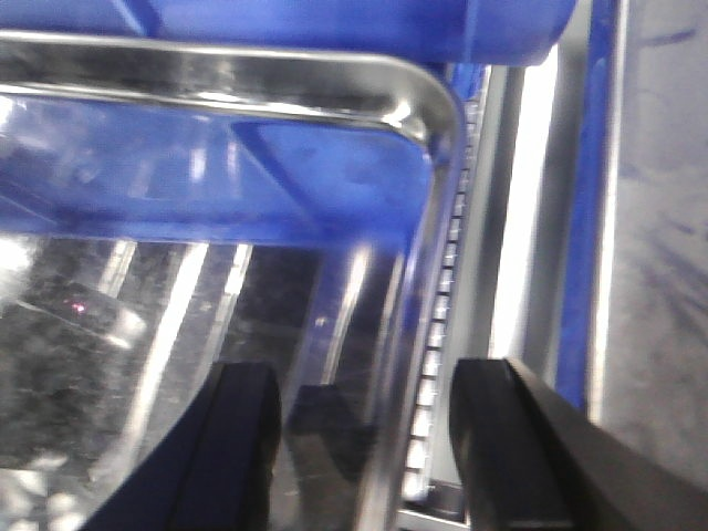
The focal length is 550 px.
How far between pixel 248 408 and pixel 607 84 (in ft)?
0.574

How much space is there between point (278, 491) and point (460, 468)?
0.081 metres

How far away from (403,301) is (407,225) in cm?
7.5

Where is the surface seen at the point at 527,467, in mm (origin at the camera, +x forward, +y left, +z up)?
(85, -27, -34)

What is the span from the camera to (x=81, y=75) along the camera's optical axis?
0.702 feet

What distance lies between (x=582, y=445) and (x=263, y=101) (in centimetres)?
16.6

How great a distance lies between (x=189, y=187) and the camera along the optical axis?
23.7 centimetres

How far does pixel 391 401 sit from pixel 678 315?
0.091 metres

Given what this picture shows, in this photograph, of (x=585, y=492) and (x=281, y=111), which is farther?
(x=281, y=111)

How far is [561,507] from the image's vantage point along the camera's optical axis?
76mm

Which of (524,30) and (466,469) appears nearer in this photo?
(466,469)

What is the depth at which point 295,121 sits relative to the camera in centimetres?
20.4

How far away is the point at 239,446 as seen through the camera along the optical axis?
0.088m

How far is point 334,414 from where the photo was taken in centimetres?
20.4

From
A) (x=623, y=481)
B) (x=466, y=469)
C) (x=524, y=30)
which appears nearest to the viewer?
(x=623, y=481)

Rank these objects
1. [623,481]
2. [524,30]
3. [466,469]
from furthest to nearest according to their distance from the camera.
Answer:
[524,30]
[466,469]
[623,481]

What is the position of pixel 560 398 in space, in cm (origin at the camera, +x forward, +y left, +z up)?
(10.0, -3.7, -2.7)

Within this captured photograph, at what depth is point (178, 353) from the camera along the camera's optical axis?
22.5 cm

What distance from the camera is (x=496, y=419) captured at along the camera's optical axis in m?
0.098

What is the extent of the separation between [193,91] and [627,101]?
0.524 ft

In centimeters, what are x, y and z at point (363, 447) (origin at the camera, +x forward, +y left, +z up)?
(16.9, -0.3, -6.1)

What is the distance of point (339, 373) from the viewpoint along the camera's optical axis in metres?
0.222
